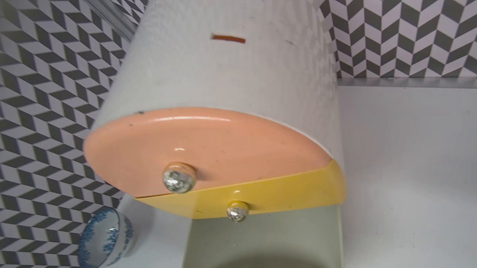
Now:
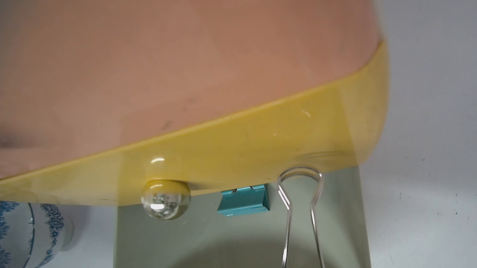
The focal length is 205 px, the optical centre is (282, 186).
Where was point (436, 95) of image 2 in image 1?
[398, 166]
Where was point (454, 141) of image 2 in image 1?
[411, 196]
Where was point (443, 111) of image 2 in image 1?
[403, 177]
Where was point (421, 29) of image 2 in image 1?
[389, 126]
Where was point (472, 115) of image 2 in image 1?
[422, 180]
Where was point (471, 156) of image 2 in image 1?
[422, 207]
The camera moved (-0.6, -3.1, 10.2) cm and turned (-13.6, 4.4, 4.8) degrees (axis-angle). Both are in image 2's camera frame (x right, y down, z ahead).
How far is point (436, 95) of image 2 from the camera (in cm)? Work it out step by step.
In image 1: (398, 166)
Lens distortion: small, but non-square pixels can throw off triangulation
Estimated depth ≈ 20.1 cm
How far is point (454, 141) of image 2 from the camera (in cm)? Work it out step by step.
In image 1: (411, 196)
Lens distortion: small
Without the rotation = (411, 196) rotated by (13.6, -4.4, -4.8) degrees = (391, 137)
Shift in x = 391 − 454 = -63 px
Pixels from centre = 391 − 282 = 109 px
Depth = (focal length × move right − pixels from centre × move ahead) / shift = (205 × (-0.6) − 109 × 10.2) / (-63) = (-123 − 1111.8) / (-63) = -1234.8 / (-63) = 19.6 cm
